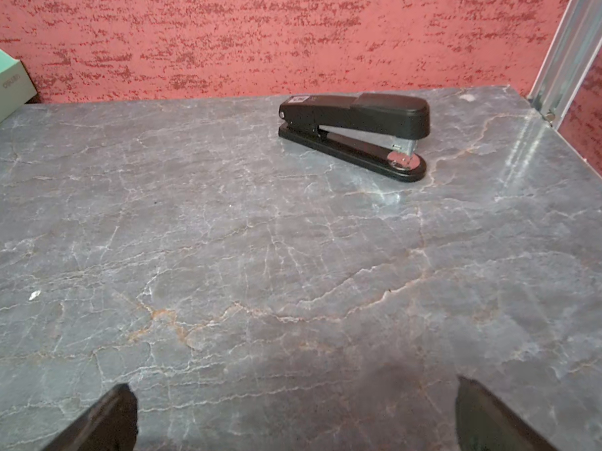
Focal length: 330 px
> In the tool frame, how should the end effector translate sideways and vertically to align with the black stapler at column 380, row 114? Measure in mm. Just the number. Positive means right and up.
(73, 32)
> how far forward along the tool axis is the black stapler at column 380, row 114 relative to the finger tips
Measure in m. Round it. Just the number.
0.22
